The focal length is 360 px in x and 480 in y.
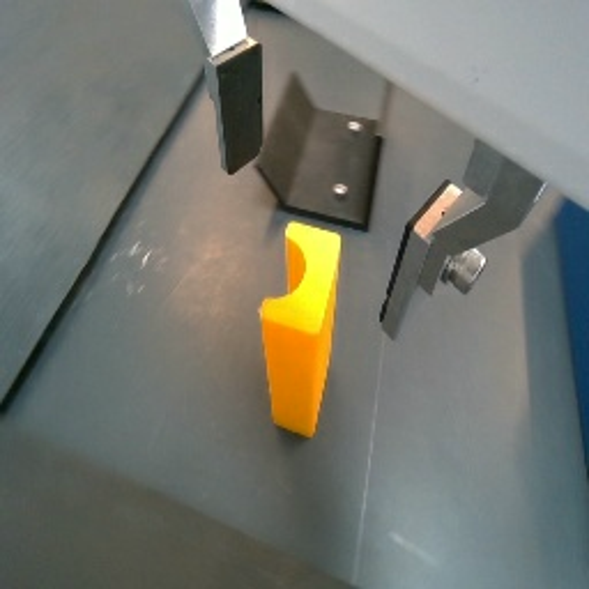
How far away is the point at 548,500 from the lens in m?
0.221

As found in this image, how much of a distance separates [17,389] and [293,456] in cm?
20.6

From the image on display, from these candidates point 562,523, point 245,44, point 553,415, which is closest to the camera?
point 245,44

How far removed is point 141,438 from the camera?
245mm

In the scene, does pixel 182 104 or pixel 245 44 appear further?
pixel 182 104

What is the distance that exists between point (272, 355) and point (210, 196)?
201 mm

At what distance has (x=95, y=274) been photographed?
0.309 m

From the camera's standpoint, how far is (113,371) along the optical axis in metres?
0.268

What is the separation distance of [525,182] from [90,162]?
1.117 ft

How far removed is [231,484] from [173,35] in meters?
0.374

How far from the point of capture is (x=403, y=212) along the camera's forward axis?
1.093 feet

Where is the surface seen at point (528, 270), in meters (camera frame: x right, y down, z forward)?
(0.202, -0.017, 0.300)

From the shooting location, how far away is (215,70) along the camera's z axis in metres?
0.118

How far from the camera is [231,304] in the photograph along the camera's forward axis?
0.292 m

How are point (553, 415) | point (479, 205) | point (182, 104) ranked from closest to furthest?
point (479, 205) < point (553, 415) < point (182, 104)

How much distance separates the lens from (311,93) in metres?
0.423

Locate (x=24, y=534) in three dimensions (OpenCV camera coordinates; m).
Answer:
(-0.127, 0.086, 0.172)

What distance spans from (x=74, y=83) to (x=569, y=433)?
1.461ft

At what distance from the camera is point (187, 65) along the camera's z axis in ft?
1.368

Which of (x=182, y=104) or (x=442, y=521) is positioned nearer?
(x=442, y=521)

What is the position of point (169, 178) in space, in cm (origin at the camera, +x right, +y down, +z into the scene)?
(-12.0, -9.0, 36.2)

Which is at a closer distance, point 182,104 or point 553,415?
point 553,415

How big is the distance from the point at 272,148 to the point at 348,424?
195 millimetres
